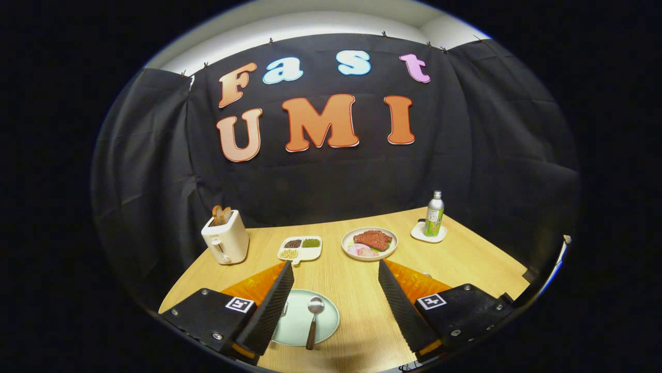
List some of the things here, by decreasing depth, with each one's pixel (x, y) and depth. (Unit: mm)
- orange letter: [401, 133]; 812 mm
- orange letter: [336, 114]; 763 mm
- orange letter: [225, 126]; 736 mm
- round white plate: [347, 240]; 605 mm
- white coaster: [417, 231]; 593 mm
- red meat steak: [378, 240]; 553 mm
- white divided dish: [311, 254]; 543 mm
- green and silver bottle: [435, 209]; 501 mm
- white toaster: [228, 242]; 456 mm
- spoon with brown handle: [315, 305]; 316 mm

